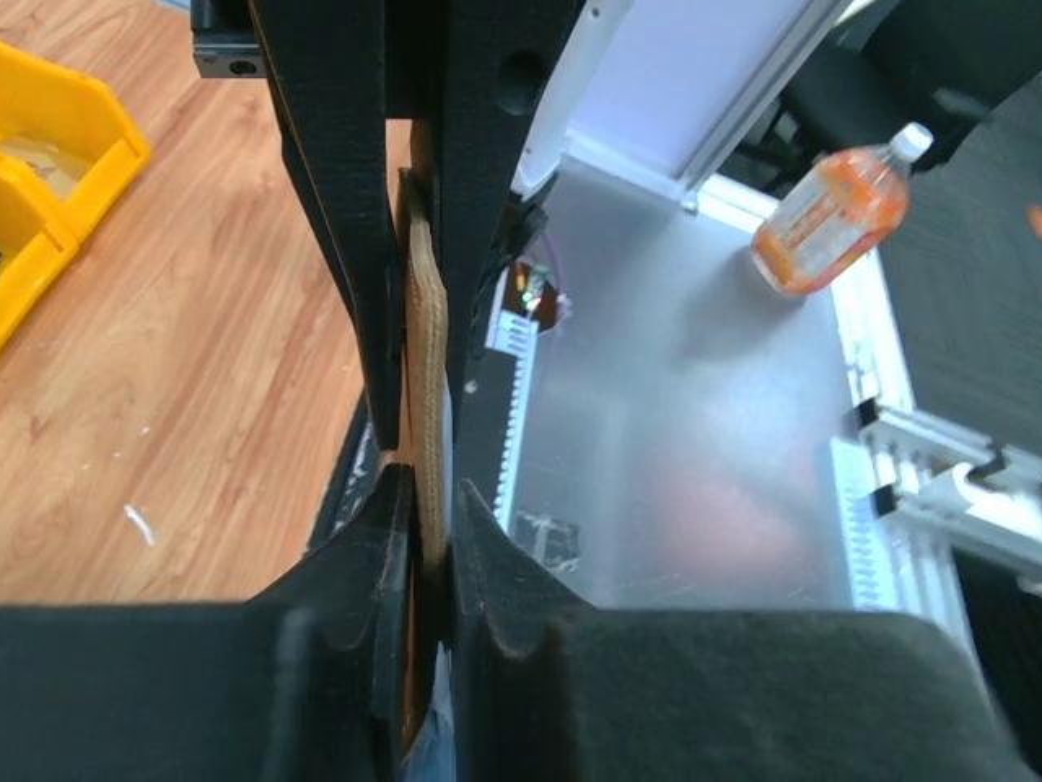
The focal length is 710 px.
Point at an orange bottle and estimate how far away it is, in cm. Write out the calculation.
Location: (842, 210)
Opposite edges: (814, 167), (878, 241)
Span in the image = √((878 − 814)² + (241 − 167)²) = 98 px
True span ≈ 10.3 cm
Distance from the camera = focal length × true span / span in the image = 710 × 10.3 / 98 = 74.6 cm
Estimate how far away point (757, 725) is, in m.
0.03
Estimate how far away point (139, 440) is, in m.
0.50
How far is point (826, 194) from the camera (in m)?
0.74
